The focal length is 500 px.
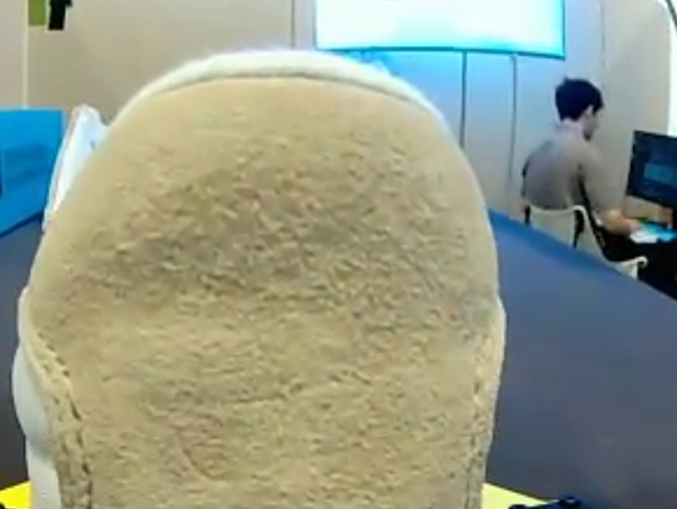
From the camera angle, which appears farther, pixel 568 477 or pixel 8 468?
pixel 568 477

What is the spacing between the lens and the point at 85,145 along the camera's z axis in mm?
108

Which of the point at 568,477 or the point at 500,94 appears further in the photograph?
the point at 500,94

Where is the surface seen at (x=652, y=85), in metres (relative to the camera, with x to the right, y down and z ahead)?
(1.819, -0.970, 2.280)

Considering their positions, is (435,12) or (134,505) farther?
(435,12)

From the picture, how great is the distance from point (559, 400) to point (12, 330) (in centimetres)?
30.1

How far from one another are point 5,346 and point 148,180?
9.53 inches

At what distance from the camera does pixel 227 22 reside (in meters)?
2.162

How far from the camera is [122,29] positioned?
7.148ft

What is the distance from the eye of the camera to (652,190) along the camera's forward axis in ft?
7.264

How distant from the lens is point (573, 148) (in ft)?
6.228

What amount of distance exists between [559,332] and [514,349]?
5.0 cm

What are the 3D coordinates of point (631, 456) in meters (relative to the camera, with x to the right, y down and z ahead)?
(0.129, 0.082, 0.172)

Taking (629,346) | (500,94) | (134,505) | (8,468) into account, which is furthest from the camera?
(500,94)

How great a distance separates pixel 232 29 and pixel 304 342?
2.435 metres

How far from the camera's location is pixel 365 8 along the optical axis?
1.862 meters

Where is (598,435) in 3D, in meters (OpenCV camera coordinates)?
(0.119, 0.076, 0.188)

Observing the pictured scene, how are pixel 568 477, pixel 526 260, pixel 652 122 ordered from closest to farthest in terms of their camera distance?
pixel 568 477, pixel 526 260, pixel 652 122

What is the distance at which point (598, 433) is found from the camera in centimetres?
19.0

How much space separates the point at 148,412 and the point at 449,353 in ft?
0.115

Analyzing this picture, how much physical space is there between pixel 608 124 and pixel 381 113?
2717 mm

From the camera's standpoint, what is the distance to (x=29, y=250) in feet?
1.300

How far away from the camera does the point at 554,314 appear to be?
327mm
